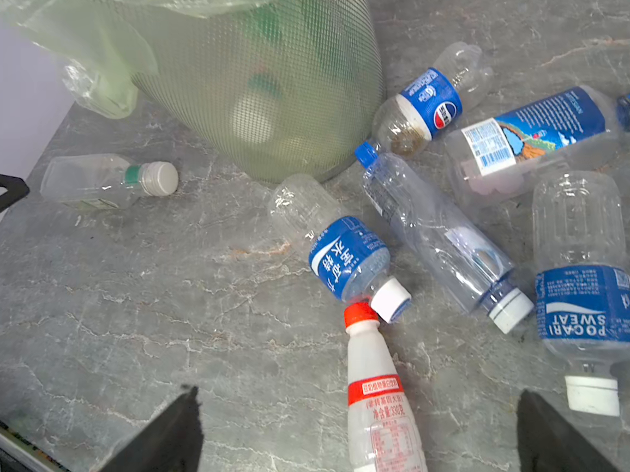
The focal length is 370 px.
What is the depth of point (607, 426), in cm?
27.1
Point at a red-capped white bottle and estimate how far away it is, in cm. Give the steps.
Pixel: (386, 454)
Edge pixels: (348, 434), (414, 420)
Span in the image = sqrt((414 - 348)^2 + (434 - 420)^2) = 67 px
Actual span: about 4.9 cm
Distance from the camera = focal length * actual span / span in the image = 370 * 4.9 / 67 = 27.1 cm
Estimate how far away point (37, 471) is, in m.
0.385
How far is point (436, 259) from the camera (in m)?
0.307
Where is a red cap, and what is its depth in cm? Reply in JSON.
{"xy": [357, 313], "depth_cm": 32.5}
